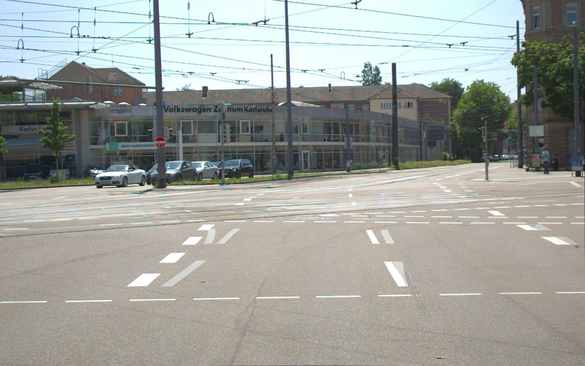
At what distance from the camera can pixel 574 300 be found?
11.6 meters

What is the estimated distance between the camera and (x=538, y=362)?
316 inches

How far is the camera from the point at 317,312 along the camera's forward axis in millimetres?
10710

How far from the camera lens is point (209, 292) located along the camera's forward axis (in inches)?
488

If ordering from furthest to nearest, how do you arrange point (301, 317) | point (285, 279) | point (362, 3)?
point (362, 3) → point (285, 279) → point (301, 317)

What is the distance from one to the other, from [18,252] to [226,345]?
30.5 ft

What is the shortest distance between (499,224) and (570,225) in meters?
1.52

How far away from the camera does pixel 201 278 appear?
45.1ft

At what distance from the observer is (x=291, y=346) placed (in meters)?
8.74

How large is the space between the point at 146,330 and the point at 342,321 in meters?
1.92

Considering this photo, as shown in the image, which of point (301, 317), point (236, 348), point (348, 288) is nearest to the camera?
point (236, 348)

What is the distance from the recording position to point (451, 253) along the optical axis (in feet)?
56.5

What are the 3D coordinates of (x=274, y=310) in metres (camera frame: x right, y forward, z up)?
(-0.17, 10.93, -1.36)

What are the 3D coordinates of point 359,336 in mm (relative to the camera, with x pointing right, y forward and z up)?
(608, 9154, -1370)

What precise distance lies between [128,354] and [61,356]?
536 mm

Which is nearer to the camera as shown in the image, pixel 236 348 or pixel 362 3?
pixel 236 348

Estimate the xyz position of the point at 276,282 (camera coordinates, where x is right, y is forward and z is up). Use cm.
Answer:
(-18, 1328, -131)

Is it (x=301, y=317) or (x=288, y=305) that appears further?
(x=288, y=305)

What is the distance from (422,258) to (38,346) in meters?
8.61

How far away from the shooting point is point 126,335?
924cm

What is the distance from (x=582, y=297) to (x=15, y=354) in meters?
6.49

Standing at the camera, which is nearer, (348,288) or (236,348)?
(236,348)

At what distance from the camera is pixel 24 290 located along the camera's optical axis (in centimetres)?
1272
